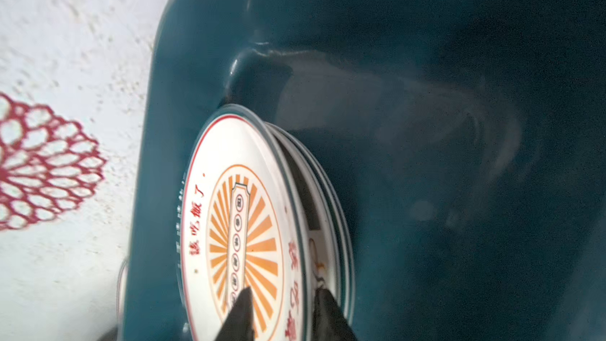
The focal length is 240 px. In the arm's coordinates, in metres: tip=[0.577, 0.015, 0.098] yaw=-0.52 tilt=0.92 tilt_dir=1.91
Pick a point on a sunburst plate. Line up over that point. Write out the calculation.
Sunburst plate: pixel (242, 235)
Where the gripper would land: (300, 294)
Error right in the image ≈ -0.070 m
Error up in the image ≈ 0.011 m
Image right, in the arm's axes = (cos(yaw), sin(yaw)) = (cos(-0.52), sin(-0.52)) = (0.868, -0.497)
Image up, in the arm's axes = (-sin(yaw), cos(yaw)) = (0.497, 0.868)
Move = error right * image right + error up * image up = -0.070 * (0.868, -0.497) + 0.011 * (0.497, 0.868) = (-0.055, 0.044) m
Goal = tip + move = (0.577, 0.015) + (-0.055, 0.044) = (0.522, 0.059) m
Distance to move = sqrt((-0.055)^2 + 0.044^2) = 0.070 m
Lined up before the move (within 0.02 m)? 0.070 >= 0.02, so no
